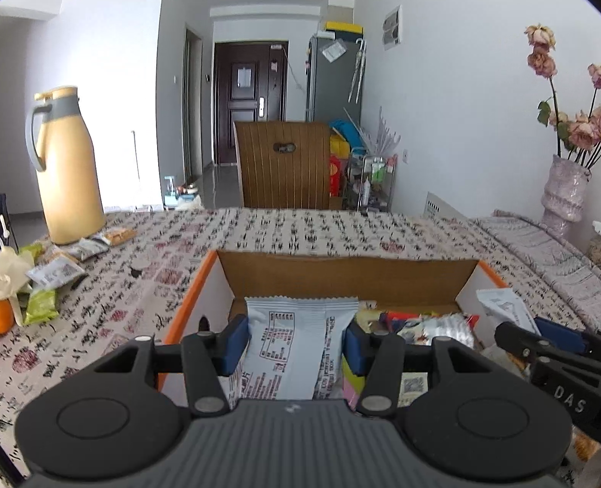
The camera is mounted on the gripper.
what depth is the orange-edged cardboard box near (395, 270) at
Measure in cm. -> 31.4
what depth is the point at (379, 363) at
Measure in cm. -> 7.9
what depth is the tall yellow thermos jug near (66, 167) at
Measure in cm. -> 38.4
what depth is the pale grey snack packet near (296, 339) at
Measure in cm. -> 12.7
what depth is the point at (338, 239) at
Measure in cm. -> 50.5
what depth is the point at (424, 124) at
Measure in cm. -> 148.6
